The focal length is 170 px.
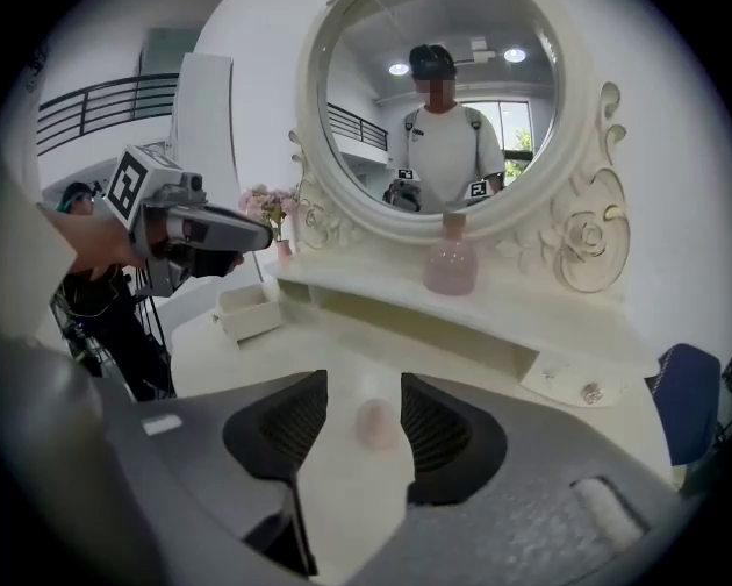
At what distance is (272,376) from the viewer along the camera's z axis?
0.748ft

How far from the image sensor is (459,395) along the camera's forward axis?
65mm

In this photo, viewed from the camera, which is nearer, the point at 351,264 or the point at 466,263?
the point at 466,263

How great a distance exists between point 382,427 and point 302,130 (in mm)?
540

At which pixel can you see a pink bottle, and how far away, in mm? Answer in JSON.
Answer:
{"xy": [451, 265], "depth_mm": 211}

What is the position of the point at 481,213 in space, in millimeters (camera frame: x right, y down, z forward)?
(158, -108, 203)

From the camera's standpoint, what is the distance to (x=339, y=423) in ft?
0.549

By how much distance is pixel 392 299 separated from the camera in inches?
9.19

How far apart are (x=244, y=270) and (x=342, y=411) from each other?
876 millimetres

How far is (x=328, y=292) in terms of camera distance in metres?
0.378

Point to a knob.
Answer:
(590, 392)

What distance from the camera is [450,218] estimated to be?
203mm

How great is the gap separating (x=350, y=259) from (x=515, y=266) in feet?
1.013

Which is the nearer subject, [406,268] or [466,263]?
[466,263]

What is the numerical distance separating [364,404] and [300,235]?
0.435 m

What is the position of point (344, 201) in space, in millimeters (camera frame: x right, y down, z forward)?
(-42, -180, 322)

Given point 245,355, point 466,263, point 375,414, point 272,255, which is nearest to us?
point 375,414

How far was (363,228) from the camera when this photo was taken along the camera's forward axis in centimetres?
34.2

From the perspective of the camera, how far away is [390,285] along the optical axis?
0.858 ft
